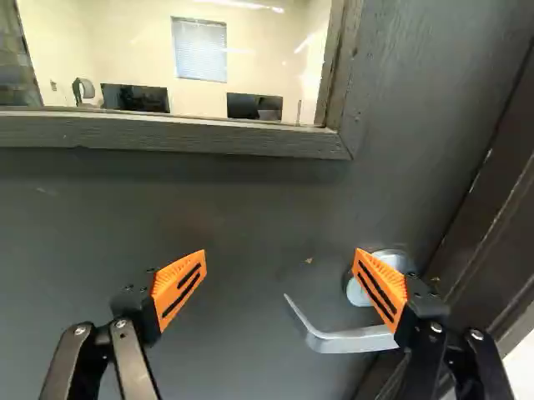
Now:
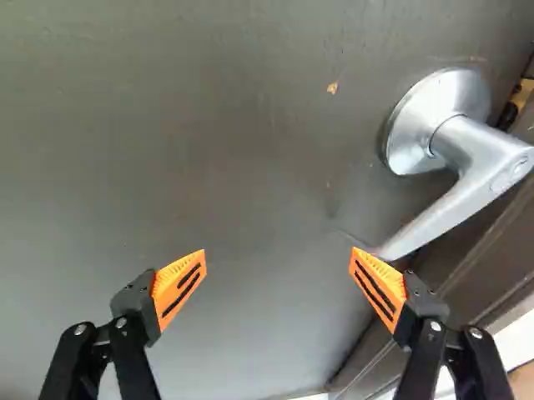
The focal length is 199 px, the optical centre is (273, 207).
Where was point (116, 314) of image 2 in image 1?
on the gripper
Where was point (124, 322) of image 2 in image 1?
on the gripper
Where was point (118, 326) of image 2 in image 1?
on the gripper
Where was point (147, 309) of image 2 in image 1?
on the gripper
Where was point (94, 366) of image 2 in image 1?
on the gripper
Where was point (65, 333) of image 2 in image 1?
on the gripper
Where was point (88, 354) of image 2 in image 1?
on the gripper
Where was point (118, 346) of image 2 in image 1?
on the gripper
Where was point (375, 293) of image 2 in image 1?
on the gripper
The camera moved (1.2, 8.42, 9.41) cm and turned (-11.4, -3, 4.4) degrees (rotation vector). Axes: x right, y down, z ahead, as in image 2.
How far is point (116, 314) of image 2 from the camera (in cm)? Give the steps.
In image 1: it moves with the camera, so can't triangulate
Depth by eye ~ 10.1 cm
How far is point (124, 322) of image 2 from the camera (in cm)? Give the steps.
In image 1: it moves with the camera, so can't triangulate
Depth by eye ~ 9.9 cm
